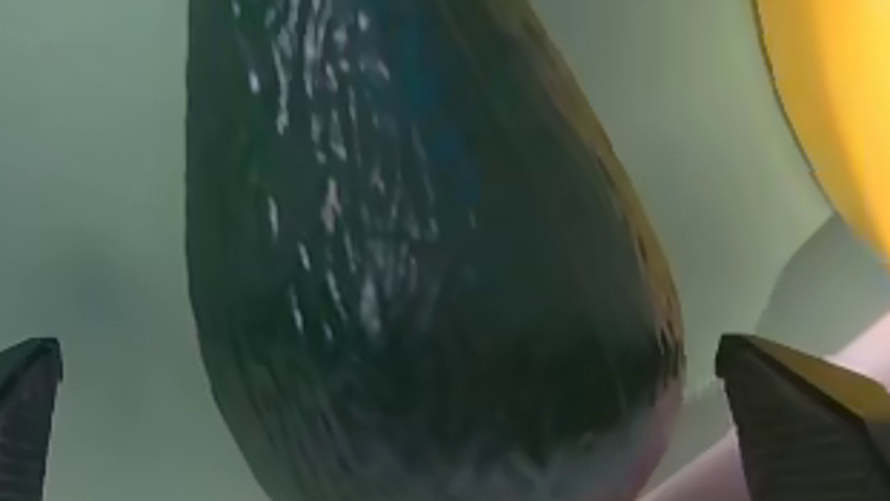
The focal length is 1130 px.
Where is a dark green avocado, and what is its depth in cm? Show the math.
Pixel: (439, 322)
Endpoints: (190, 293), (582, 98)
Apparent size = √((582 - 190)² + (293 - 98)²) = 438 px
True size ≈ 4.8 cm
Distance from the camera = focal length · true size / apparent size = 1130 · 4.8 / 438 = 12.4 cm
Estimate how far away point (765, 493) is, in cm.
11.7
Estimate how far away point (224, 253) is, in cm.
11.9
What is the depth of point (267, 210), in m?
0.117
